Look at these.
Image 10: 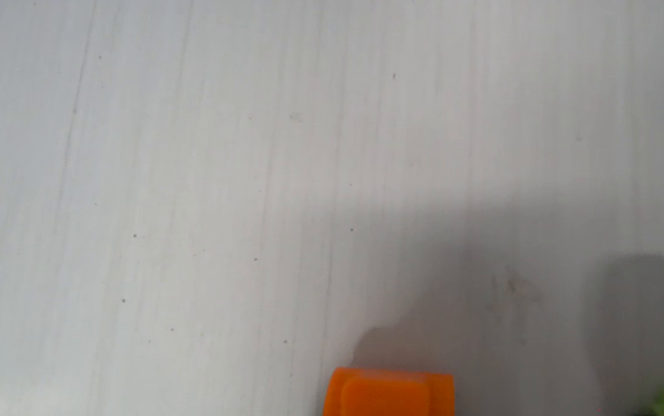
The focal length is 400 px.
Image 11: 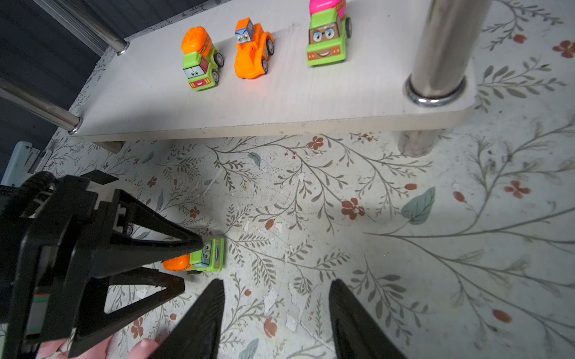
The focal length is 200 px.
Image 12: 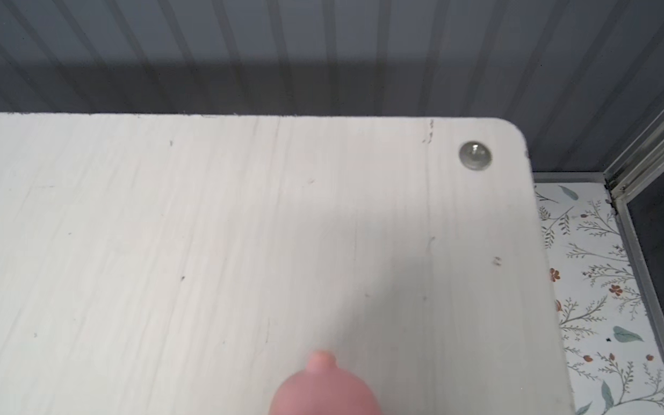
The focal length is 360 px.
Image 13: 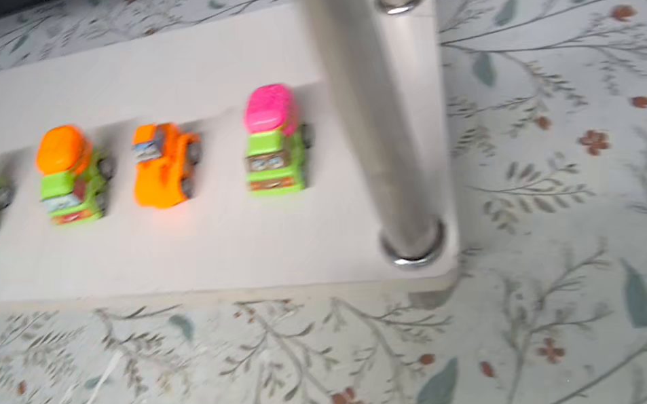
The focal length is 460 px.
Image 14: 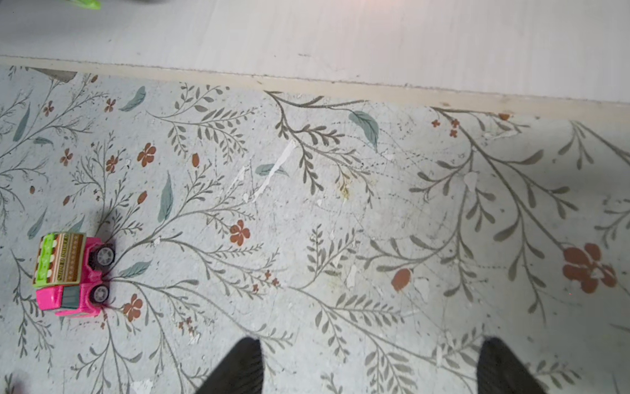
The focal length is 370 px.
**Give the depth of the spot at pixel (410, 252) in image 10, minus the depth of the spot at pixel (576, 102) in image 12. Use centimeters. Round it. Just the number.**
-36

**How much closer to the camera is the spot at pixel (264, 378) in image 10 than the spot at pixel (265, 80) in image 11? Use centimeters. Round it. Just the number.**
8

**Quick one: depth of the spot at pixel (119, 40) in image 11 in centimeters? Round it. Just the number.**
36

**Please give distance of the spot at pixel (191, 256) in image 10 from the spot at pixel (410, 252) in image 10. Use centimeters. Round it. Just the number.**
6

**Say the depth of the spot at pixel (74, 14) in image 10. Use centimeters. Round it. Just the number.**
15

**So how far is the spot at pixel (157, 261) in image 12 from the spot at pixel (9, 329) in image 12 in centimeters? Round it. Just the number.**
5

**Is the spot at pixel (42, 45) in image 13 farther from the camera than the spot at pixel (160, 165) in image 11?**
yes

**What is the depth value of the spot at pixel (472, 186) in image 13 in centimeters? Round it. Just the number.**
29

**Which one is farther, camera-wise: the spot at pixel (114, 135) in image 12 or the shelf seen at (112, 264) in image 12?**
spot at pixel (114, 135) in image 12

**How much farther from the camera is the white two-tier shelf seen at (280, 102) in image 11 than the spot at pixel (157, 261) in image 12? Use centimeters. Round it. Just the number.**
4

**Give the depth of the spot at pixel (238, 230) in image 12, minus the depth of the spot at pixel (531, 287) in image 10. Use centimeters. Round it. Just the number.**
4

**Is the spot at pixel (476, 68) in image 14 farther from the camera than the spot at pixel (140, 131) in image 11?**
no

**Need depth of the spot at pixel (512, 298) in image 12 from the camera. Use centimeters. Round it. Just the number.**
12

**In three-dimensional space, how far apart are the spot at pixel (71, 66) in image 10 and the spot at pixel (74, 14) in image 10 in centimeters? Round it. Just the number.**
2

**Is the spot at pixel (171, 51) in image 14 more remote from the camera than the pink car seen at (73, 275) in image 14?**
no

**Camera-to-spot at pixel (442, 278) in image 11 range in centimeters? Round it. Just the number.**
14

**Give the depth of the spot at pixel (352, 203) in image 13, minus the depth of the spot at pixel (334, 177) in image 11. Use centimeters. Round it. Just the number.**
4

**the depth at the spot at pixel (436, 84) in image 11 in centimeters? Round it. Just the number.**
11

